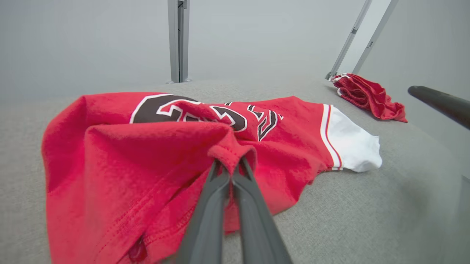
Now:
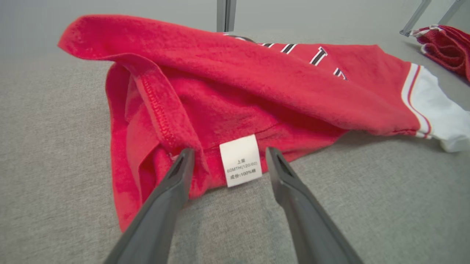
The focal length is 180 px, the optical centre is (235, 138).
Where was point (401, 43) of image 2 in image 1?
[323, 87]
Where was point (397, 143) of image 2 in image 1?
[316, 177]
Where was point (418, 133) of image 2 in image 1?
[333, 168]
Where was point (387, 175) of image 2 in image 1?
[308, 206]
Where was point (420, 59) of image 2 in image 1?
[337, 101]
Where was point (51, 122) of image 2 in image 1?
out of view
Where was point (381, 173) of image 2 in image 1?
[303, 206]
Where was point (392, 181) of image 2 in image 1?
[312, 211]
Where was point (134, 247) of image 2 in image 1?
on the gripper
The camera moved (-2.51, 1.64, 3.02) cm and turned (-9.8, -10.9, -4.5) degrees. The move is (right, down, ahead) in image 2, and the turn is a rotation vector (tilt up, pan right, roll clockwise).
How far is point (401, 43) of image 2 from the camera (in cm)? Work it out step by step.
Same point in image 1: (323, 87)
Lens distortion: too large to triangulate
Depth: about 38.9 cm
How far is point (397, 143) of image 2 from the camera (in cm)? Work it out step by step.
Same point in image 1: (316, 177)
Lens distortion: too large to triangulate
Depth: about 18.1 cm
